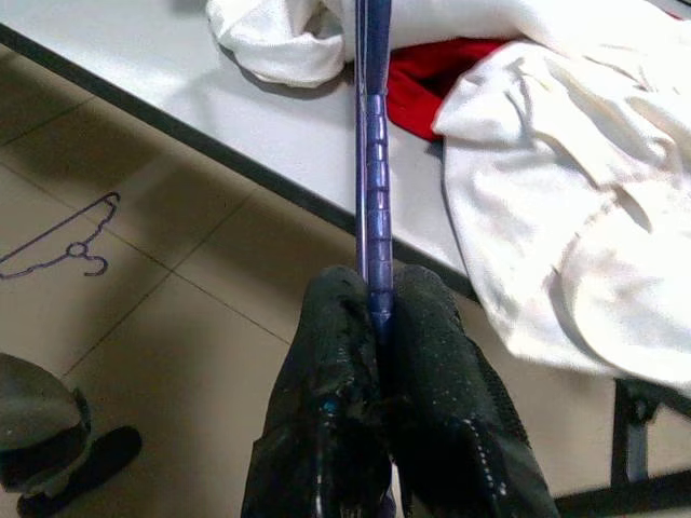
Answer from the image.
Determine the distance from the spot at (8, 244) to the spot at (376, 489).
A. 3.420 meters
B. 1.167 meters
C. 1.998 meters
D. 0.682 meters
B. 1.167 meters
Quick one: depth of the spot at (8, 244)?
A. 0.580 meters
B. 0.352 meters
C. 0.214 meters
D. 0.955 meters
D. 0.955 meters
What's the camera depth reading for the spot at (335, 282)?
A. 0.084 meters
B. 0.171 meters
A. 0.084 meters
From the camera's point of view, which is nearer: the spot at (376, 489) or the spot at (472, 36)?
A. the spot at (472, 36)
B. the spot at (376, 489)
B. the spot at (376, 489)
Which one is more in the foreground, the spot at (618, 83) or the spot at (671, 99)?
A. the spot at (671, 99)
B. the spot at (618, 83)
A. the spot at (671, 99)
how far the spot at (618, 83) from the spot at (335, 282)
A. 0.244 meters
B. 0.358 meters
A. 0.244 meters
